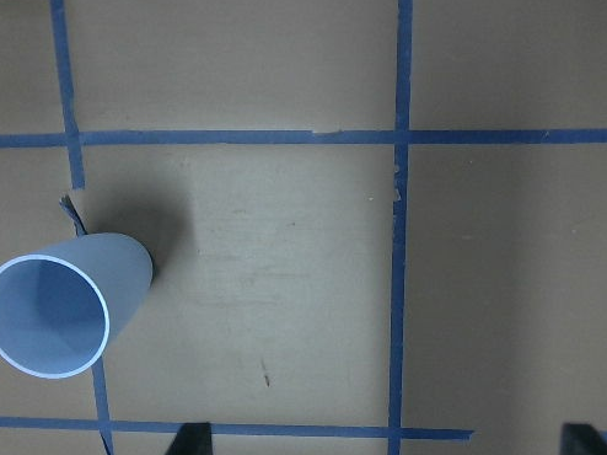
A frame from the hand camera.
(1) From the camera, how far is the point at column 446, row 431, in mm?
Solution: It's roughly 451 mm from the lens.
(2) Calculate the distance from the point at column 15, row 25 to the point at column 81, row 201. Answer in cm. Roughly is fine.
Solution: Roughly 13 cm in a straight line.
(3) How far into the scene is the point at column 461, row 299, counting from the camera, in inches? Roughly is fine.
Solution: 17 in.
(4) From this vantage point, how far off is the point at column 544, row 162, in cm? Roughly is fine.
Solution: It's 39 cm away.
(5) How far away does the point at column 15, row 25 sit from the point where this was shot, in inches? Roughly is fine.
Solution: That's 16 in.
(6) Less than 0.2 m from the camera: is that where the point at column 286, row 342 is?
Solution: no
